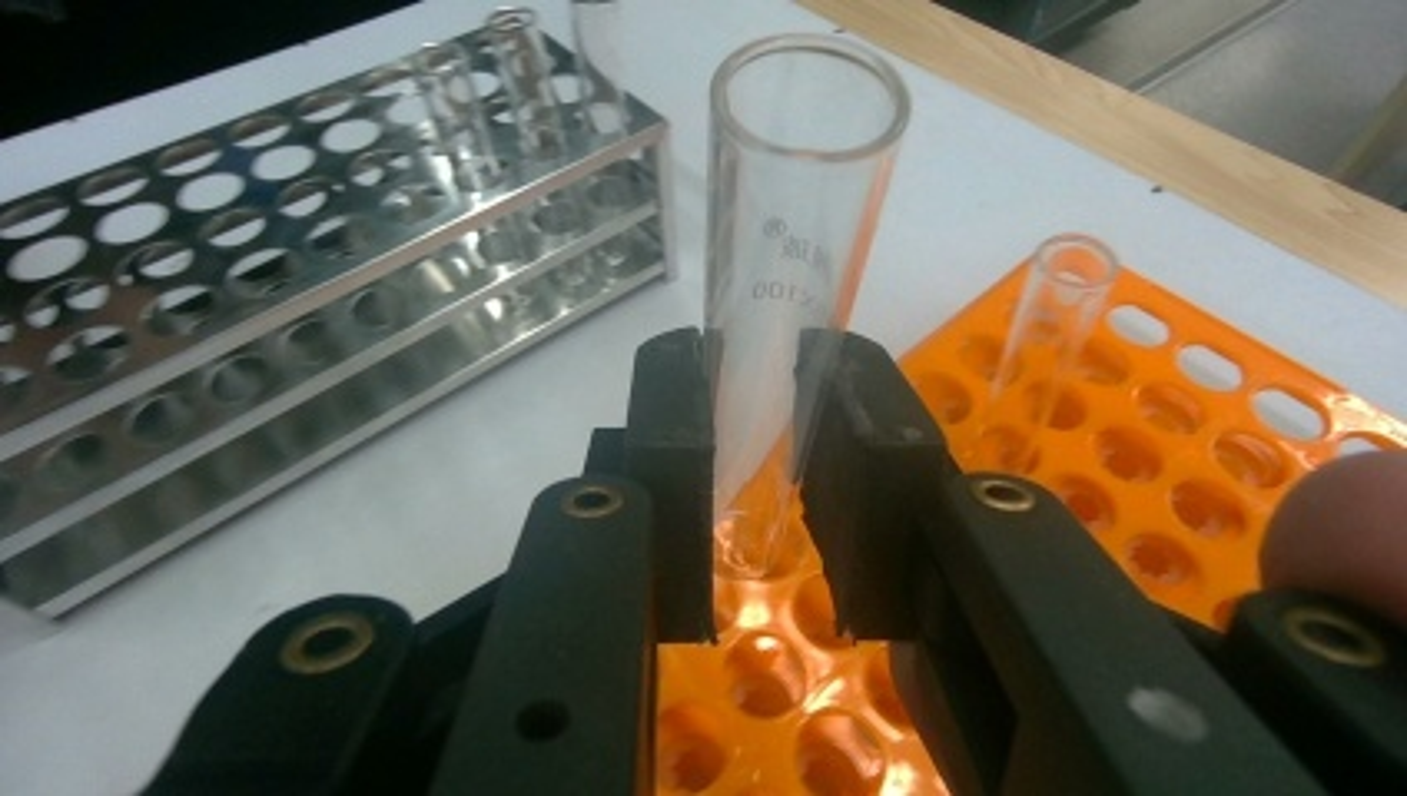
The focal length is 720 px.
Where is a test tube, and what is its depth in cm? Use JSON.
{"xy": [1036, 343], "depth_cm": 21.4}
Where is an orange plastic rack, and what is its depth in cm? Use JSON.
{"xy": [1192, 422], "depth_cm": 19.8}
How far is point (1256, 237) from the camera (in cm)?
31.0
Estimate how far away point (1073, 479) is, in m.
0.187
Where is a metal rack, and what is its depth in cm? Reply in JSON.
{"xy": [280, 276], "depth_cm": 20.3}
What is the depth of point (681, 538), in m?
0.078
